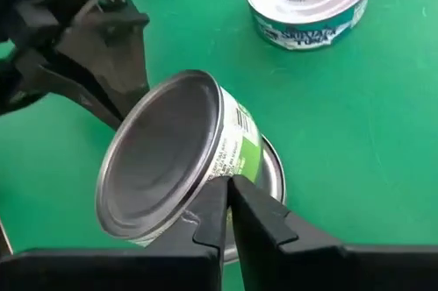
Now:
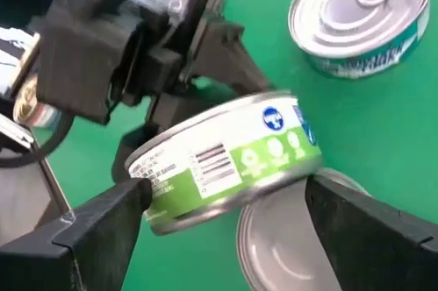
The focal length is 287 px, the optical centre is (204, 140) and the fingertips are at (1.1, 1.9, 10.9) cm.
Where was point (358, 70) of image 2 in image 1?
[295, 41]
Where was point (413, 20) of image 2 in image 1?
[352, 5]
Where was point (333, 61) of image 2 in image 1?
[275, 26]
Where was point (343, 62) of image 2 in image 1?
[283, 29]
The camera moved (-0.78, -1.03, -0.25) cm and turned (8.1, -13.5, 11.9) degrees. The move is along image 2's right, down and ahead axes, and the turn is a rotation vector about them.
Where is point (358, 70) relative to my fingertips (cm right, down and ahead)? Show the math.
In image 1: (295, 41)
Lens distortion: small
Without the rotation = (295, 41) rotated by (-8.1, 13.5, -11.9) degrees = (350, 53)
Parallax in y = 53 - 70 = -17 px
Pixels from centre = 53 - 140 = -87 px
Depth = (focal length · move down - pixels from centre · move ahead) / parallax = (287 · (-1.03) - (-87) · (-0.25)) / (-17) = (-295.61 - 21.75) / (-17) = -317.36 / (-17) = 18.7 cm
Right of the camera ≈ 10.2 cm
Down from the camera ≈ -4.6 cm
From the fingertips = (right, down, depth) - fingertips = (10.2, -4.6, 18.7) - (1.1, 1.9, 10.9) = (9.1, -6.5, 7.8) cm
Between the fingers? no
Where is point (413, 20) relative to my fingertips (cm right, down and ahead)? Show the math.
In image 1: (352, 5)
Lens distortion: small
Without the rotation = (352, 5) rotated by (-8.1, 13.5, -11.9) degrees = (404, -1)
Parallax in y = -1 - 20 = -21 px
Pixels from centre = -1 - 140 = -141 px
Depth = (focal length · move down - pixels from centre · move ahead) / parallax = (287 · (-1.03) - (-141) · (-0.25)) / (-21) = (-295.61 - 35.25) / (-21) = -330.86 / (-21) = 15.8 cm
Right of the camera ≈ 11.7 cm
Down from the camera ≈ -6.7 cm
From the fingertips = (right, down, depth) - fingertips = (11.7, -6.7, 15.8) - (1.1, 1.9, 10.9) = (10.6, -8.6, 4.9) cm
Between the fingers? no
